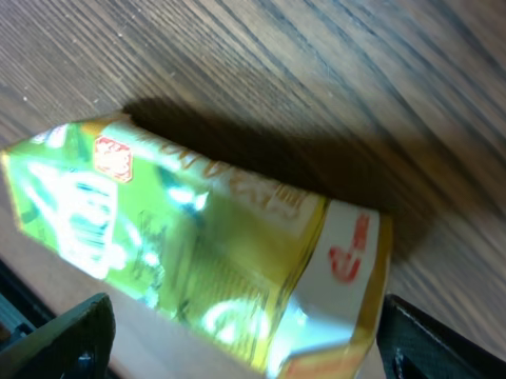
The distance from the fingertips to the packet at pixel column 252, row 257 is 1.6 cm.
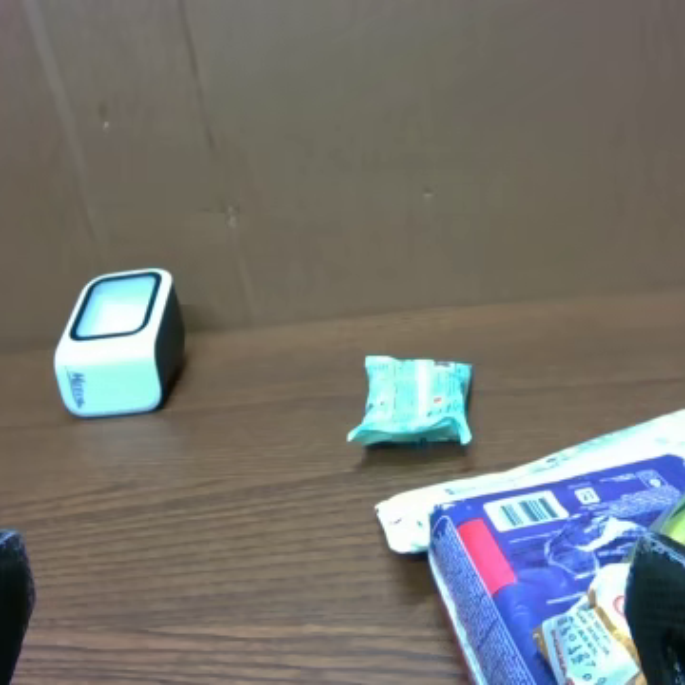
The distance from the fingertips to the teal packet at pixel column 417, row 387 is 36.1 cm.
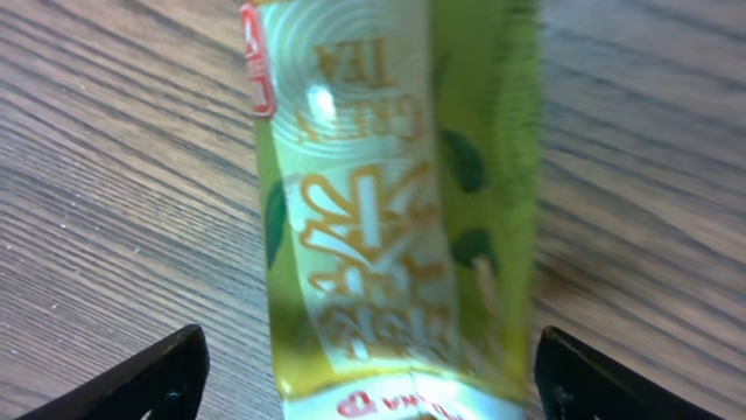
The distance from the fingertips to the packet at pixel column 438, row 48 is 7.3 cm.
